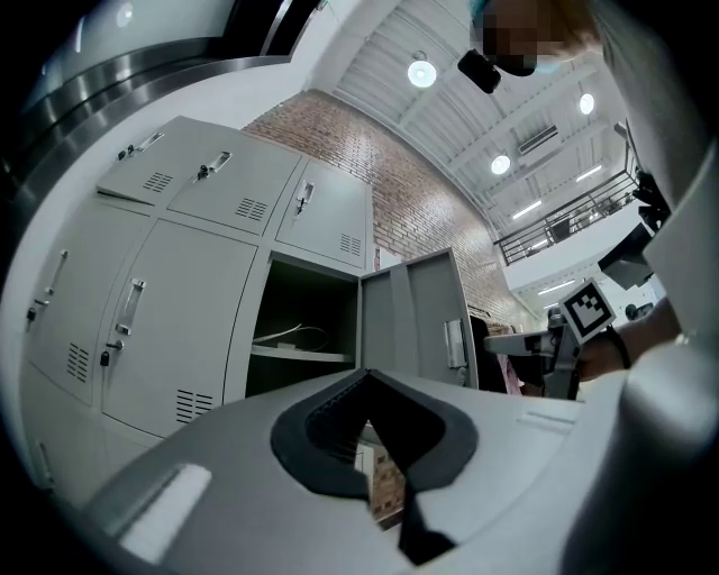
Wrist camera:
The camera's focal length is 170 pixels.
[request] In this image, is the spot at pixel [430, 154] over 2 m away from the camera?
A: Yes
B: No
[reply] A: Yes
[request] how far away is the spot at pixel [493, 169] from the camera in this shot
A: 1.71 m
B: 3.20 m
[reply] B: 3.20 m
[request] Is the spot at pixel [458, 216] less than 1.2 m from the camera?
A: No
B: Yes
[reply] A: No
